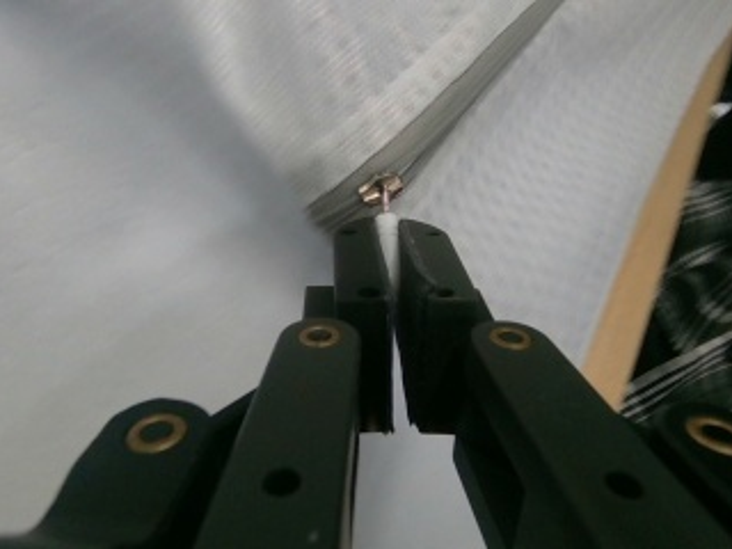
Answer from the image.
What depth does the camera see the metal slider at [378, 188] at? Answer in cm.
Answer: 13.5 cm
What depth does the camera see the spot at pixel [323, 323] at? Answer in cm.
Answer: 8.0 cm
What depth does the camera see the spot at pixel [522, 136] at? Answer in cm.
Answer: 17.9 cm
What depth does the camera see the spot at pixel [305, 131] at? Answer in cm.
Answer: 14.2 cm
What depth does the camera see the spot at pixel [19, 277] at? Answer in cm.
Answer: 10.7 cm
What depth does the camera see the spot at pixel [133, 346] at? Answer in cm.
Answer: 11.1 cm
